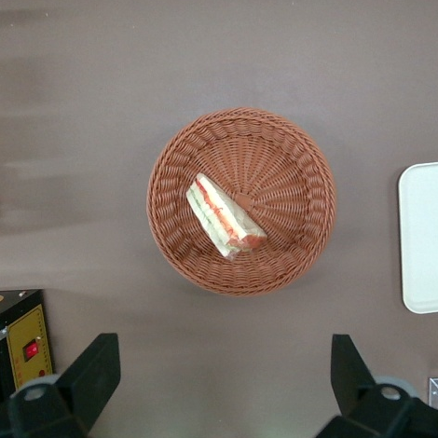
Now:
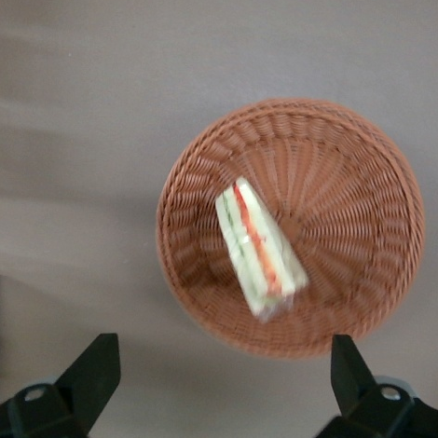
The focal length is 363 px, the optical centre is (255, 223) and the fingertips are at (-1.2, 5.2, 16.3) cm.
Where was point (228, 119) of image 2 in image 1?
[179, 135]
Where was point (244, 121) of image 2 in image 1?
[190, 134]
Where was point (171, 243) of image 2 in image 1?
[162, 231]
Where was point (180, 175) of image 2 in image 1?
[156, 181]
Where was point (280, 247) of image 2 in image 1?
[234, 211]
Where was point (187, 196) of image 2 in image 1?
[165, 195]
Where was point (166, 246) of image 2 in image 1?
[159, 233]
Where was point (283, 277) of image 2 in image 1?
[238, 228]
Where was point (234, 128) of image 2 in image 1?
[185, 140]
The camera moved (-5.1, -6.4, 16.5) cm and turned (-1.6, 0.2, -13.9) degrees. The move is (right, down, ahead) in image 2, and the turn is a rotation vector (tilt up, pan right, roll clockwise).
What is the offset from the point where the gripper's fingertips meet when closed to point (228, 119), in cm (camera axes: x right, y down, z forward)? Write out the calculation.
Same point in image 1: (179, 135)
Lens distortion: small
Corrected for the turn = (179, 135) rotated by (1.6, -0.2, 13.9) degrees = (202, 108)
Disparity in x = 202 − 228 = -26 px
Pixels from centre = 202 − 255 = -53 px
Depth = (focal length × move right − pixels from centre × move ahead) ÷ disparity = (363 × (-5.1) − (-53) × 16.5) ÷ (-26) = (-1851.3 − (-874.5)) ÷ (-26) = -976.8 ÷ (-26) = 37.6 cm
Right of the camera = (x − centre x) × depth ÷ focal length = (228 − 255) × 37.6 ÷ 363 = -2.8 cm
Down from the camera = (y − centre y) × depth ÷ focal length = (119 − 223) × 37.6 ÷ 363 = -10.8 cm
From the fingertips = (right, down, depth) − fingertips = (-2.8, -10.8, 37.6) − (-1.2, 5.2, 16.3) = (-1.6, -16.0, 21.3) cm
Between the fingers? no
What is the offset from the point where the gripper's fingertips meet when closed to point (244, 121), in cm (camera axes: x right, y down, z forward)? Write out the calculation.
Same point in image 1: (190, 134)
Lens distortion: small
Corrected for the turn = (190, 134) rotated by (1.6, -0.2, 13.9) degrees = (213, 110)
Disparity in x = 213 − 244 = -31 px
Pixels from centre = 213 − 255 = -42 px
Depth = (focal length × move right − pixels from centre × move ahead) ÷ disparity = (363 × (-5.1) − (-42) × 16.5) ÷ (-31) = (-1851.3 − (-693)) ÷ (-31) = -1158.3 ÷ (-31) = 37.4 cm
Right of the camera = (x − centre x) × depth ÷ focal length = (244 − 255) × 37.4 ÷ 363 = -1.1 cm
Down from the camera = (y − centre y) × depth ÷ focal length = (121 − 223) × 37.4 ÷ 363 = -10.5 cm
From the fingertips = (right, down, depth) − fingertips = (-1.1, -10.5, 37.4) − (-1.2, 5.2, 16.3) = (0.1, -15.7, 21.1) cm
Between the fingers? no
